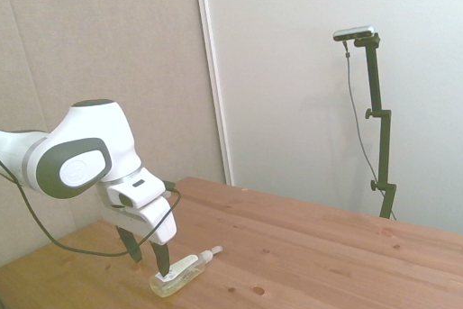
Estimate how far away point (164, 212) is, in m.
0.606
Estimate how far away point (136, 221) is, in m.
0.636
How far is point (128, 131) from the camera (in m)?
0.607
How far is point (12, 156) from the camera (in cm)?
56.0
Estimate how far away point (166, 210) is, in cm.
60.9
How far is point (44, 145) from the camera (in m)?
0.521
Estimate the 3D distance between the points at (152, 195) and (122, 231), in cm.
17.9
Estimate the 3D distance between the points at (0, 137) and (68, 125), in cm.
11.3
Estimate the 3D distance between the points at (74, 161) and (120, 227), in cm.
24.1
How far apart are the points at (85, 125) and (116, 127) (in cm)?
4.9
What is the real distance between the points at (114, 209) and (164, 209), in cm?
13.0
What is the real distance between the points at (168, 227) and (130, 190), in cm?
9.2
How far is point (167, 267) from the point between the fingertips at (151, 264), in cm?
5.0
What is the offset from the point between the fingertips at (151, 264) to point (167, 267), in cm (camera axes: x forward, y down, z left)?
-3.2, -0.6, -3.8
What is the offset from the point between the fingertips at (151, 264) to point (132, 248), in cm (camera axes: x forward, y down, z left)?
0.9, -3.0, 4.1
